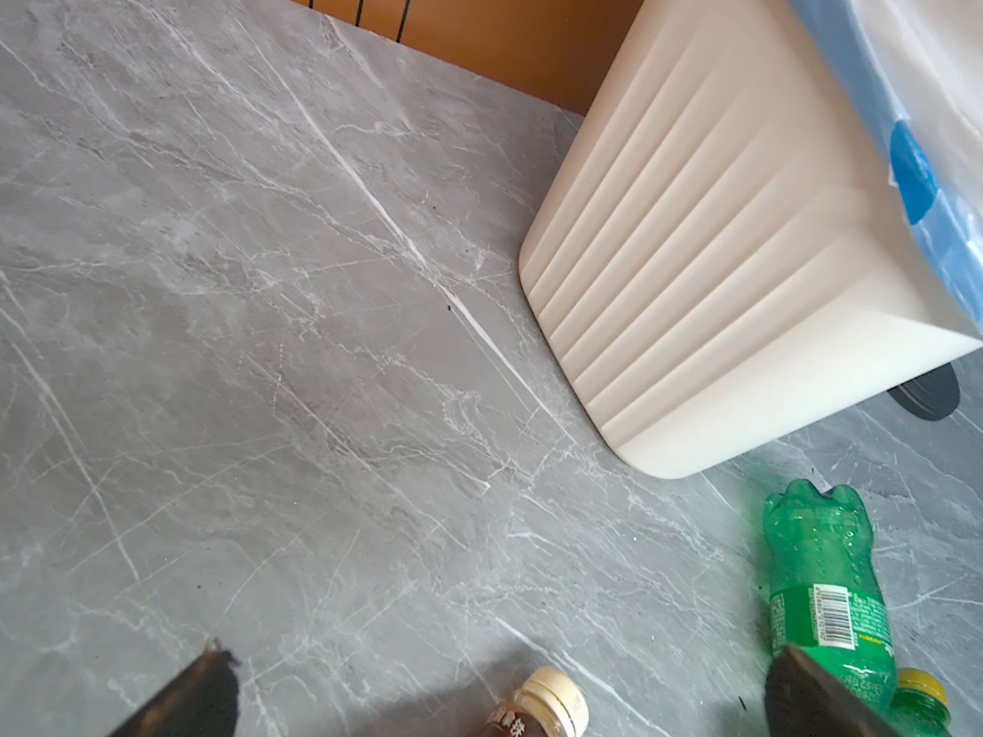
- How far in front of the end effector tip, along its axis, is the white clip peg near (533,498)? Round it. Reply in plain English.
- I can't find the white clip peg in this picture.
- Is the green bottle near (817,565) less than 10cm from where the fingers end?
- Nope.
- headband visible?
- Nope.
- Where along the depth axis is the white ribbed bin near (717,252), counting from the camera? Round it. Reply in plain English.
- Roughly 25cm.
